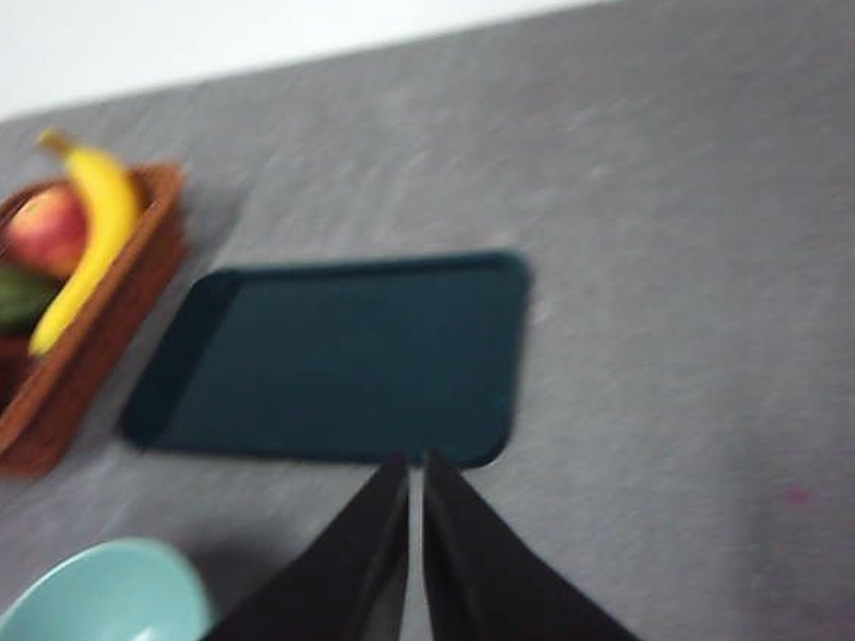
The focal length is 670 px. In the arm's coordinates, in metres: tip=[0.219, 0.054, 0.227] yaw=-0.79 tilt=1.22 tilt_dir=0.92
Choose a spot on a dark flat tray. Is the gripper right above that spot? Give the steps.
Dark flat tray: pixel (335, 357)
Spot straight below the gripper: below the picture
Error right in the picture ≈ -0.121 m
Error up in the picture ≈ 0.231 m
Picture right, in the arm's axes = (cos(yaw), sin(yaw)) = (cos(-0.79), sin(-0.79)) = (0.704, -0.710)
Picture up, in the arm's axes = (-sin(yaw), cos(yaw)) = (0.710, 0.704)
Move = error right · picture right + error up · picture up = -0.121 · (0.704, -0.710) + 0.231 · (0.710, 0.704) = (0.079, 0.249) m
Target = tip + move = (0.219, 0.054) + (0.079, 0.249) = (0.298, 0.303) m
Length of the move = √(0.079² + 0.249²) = 0.261 m
Lined up (within 0.02 m)? 0.261 ≥ 0.02, so no
